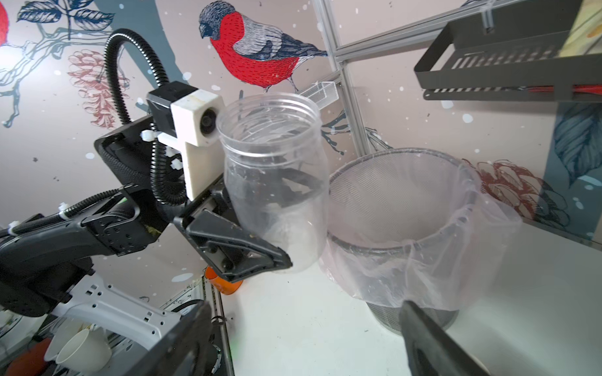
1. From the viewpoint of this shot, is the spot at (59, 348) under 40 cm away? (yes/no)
No
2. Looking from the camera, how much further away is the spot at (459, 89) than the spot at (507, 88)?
5.9 cm
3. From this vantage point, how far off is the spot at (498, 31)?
36.2 cm
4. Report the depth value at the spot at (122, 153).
20.4 cm
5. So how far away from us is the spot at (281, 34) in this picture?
68.4 cm
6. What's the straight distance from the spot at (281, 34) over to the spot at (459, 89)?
54.1 cm
